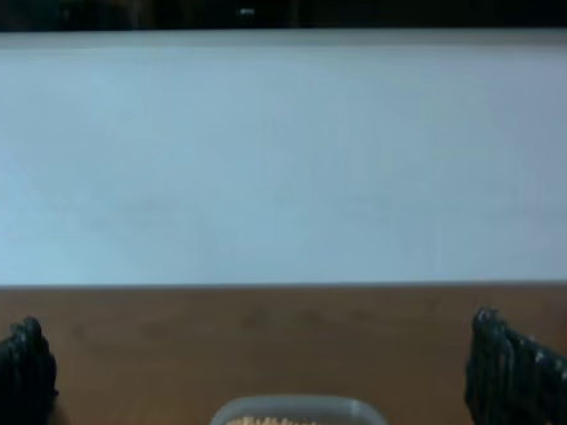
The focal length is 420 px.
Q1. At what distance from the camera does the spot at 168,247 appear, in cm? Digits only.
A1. 64.3

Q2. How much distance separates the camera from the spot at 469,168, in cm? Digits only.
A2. 63.8

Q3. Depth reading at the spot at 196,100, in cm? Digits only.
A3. 55.9

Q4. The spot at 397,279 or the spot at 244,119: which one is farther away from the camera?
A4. spot at 397,279

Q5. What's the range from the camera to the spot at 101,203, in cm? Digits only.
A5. 60.3

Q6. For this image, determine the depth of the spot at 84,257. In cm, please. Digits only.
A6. 63.7

